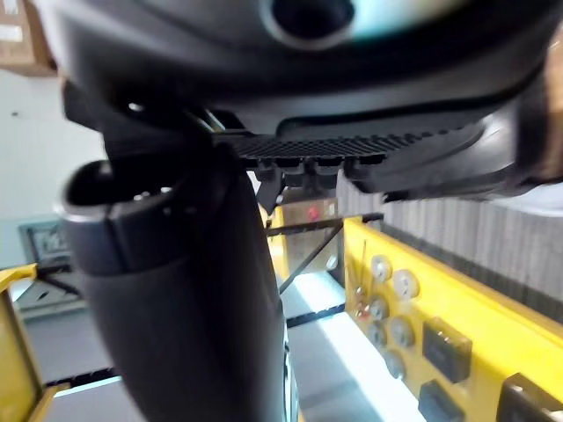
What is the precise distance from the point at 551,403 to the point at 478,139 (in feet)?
2.371

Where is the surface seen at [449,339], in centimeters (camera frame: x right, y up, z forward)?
(45.3, -34.9, 74.0)

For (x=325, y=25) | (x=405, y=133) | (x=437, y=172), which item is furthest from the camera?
(x=437, y=172)

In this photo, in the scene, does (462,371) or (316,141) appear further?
(462,371)

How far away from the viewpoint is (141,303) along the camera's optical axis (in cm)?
4.3

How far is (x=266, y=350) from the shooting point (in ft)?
0.215

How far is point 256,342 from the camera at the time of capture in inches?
2.38

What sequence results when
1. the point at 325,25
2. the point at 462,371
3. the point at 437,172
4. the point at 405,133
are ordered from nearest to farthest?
the point at 325,25 → the point at 405,133 → the point at 437,172 → the point at 462,371

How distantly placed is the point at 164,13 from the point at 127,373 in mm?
60

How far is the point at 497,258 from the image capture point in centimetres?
71.8

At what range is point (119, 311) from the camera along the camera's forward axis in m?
0.043

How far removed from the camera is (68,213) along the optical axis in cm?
3.9

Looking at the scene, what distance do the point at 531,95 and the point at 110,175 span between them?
7.06 inches

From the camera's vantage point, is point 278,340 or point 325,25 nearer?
point 325,25

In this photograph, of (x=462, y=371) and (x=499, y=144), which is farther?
(x=462, y=371)

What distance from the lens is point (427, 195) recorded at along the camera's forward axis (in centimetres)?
12.1

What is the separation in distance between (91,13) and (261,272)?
55 millimetres

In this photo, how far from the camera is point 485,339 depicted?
65.5cm

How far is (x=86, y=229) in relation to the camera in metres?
0.039

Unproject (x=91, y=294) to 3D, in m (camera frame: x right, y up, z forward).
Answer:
(-0.032, -0.013, 0.043)

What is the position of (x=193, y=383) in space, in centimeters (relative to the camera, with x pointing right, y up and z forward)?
(-1.8, -3.2, 5.0)

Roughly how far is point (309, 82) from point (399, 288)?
0.972 meters

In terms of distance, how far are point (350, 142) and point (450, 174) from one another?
63 mm
